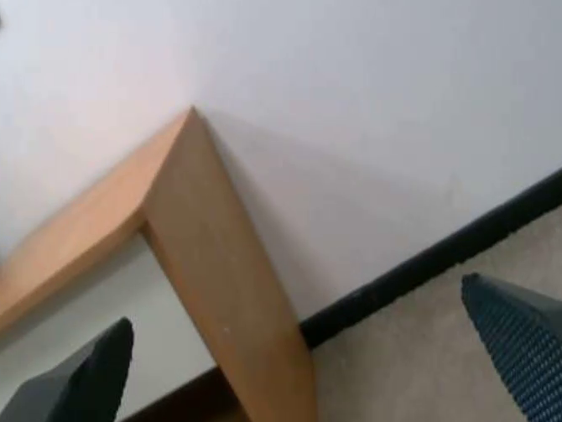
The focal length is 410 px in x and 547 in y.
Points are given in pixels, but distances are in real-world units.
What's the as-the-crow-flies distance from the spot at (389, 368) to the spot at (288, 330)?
19.4 centimetres

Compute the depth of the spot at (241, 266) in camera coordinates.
63.1 centimetres

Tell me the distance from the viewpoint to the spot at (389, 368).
75.3 centimetres

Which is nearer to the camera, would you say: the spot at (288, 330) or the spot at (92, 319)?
the spot at (92, 319)

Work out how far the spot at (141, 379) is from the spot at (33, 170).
44.6 centimetres

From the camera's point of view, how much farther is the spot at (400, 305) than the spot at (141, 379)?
37.9 centimetres

